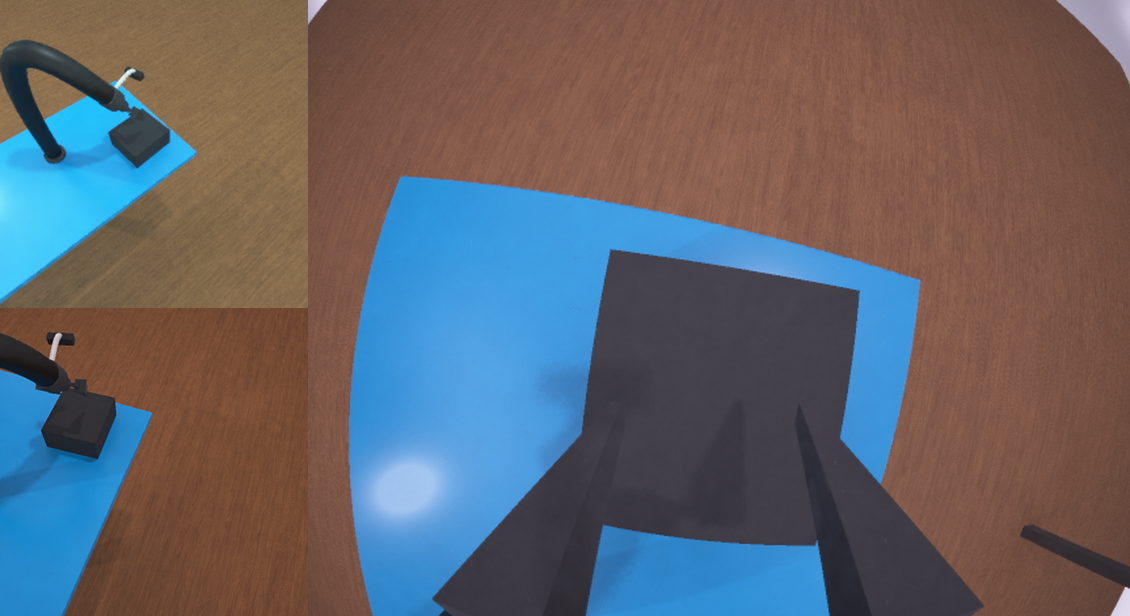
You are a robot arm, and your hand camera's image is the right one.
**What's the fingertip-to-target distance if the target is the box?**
approx 75 mm

